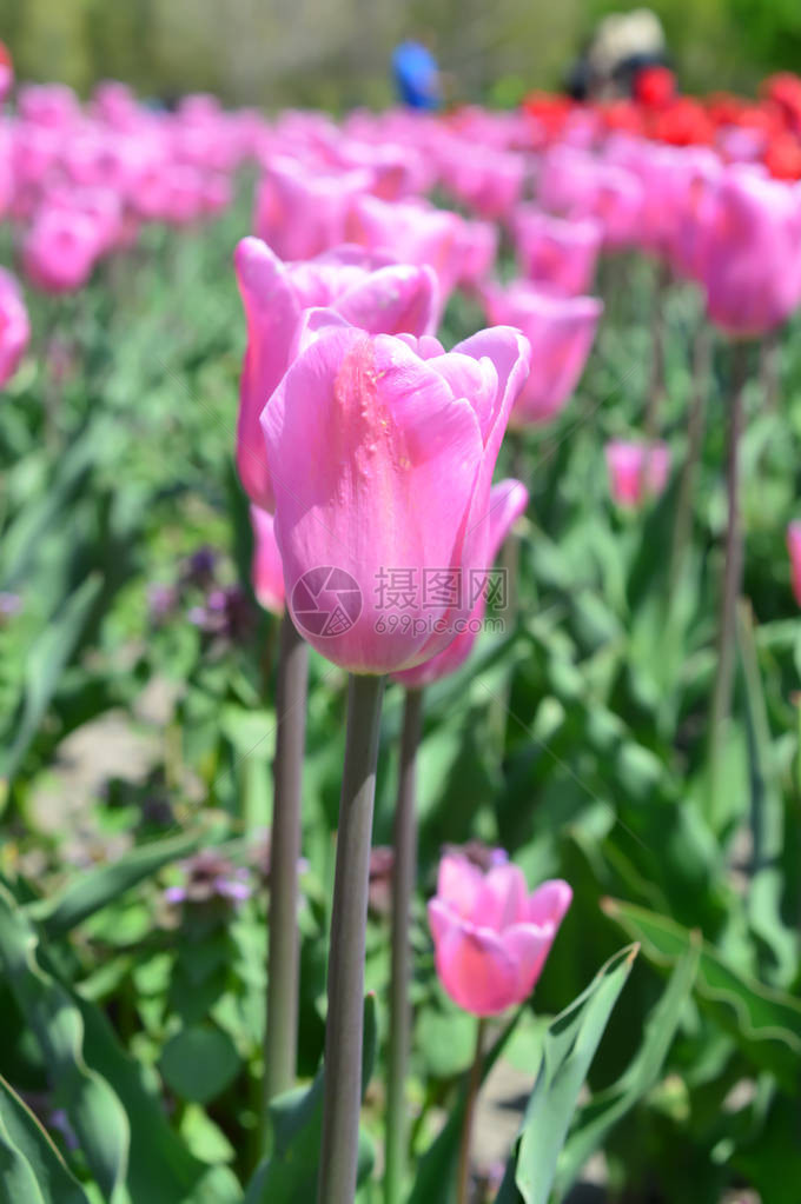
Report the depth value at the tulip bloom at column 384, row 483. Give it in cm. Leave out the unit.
40.1
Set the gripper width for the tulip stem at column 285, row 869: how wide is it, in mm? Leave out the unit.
6
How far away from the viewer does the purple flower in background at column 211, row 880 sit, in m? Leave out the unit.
0.602
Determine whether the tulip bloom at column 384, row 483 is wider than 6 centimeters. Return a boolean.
False
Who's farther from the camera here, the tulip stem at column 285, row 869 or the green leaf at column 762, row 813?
green leaf
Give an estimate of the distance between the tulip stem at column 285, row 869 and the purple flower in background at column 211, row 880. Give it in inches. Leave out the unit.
3.3
